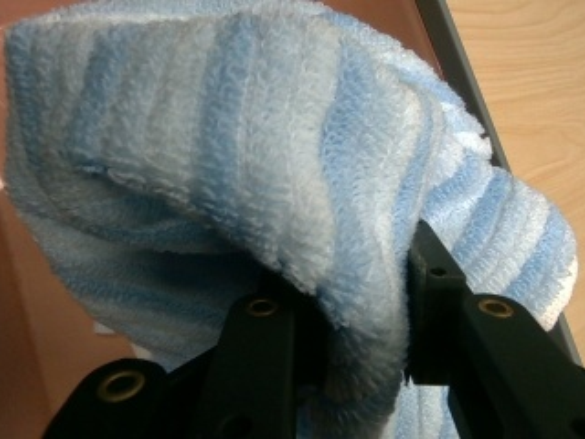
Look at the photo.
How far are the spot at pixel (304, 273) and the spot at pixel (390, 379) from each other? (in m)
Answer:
Approx. 0.028m
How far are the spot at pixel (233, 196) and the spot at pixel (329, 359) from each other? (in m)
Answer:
Approx. 0.037m
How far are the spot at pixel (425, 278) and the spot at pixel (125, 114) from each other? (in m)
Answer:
Approx. 0.064m
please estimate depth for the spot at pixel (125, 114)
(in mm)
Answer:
Approx. 74mm
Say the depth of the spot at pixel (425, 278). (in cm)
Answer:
Approx. 7.5cm
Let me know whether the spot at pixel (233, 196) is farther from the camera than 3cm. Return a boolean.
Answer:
True
